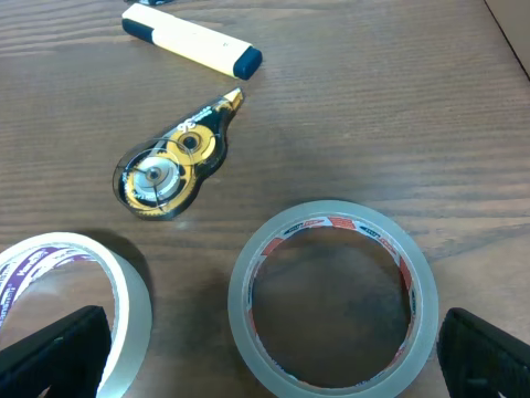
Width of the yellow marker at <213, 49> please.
2.4 cm

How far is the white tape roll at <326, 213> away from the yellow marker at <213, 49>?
14.3 cm

